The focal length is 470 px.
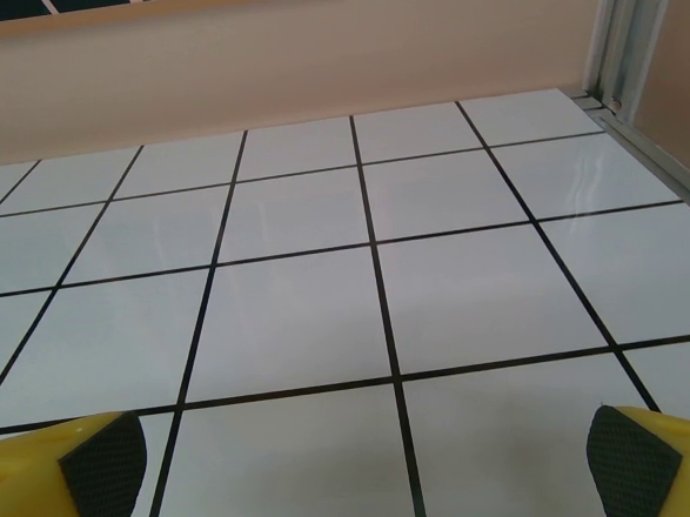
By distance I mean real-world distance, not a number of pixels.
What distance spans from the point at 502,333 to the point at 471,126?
231mm

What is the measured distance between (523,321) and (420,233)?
0.294 ft

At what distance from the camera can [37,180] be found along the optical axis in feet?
1.361

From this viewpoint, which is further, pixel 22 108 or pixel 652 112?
pixel 22 108

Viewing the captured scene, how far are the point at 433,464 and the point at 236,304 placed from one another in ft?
0.451

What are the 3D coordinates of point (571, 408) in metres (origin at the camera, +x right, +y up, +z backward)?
(0.094, -0.062, -0.188)

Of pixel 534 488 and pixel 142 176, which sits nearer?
pixel 534 488

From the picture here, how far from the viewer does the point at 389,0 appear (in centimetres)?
41.5

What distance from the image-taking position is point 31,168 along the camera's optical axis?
43.7 centimetres

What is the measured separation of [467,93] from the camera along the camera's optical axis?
46.1 cm

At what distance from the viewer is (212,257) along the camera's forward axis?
29.8 centimetres

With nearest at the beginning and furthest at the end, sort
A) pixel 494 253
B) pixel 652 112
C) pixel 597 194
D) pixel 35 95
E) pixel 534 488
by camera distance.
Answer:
pixel 534 488, pixel 494 253, pixel 597 194, pixel 652 112, pixel 35 95

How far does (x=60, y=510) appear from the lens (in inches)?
2.77

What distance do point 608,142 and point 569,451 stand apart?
26.3 cm

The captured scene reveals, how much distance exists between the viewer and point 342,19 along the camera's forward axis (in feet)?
1.384

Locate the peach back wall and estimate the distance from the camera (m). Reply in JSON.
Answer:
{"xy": [276, 65], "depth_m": 0.443}

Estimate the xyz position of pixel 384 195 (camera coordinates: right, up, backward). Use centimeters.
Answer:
(2.8, 4.4, -32.8)

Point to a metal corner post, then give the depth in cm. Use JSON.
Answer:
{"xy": [610, 37], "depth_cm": 42.8}

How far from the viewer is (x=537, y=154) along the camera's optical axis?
1.137ft
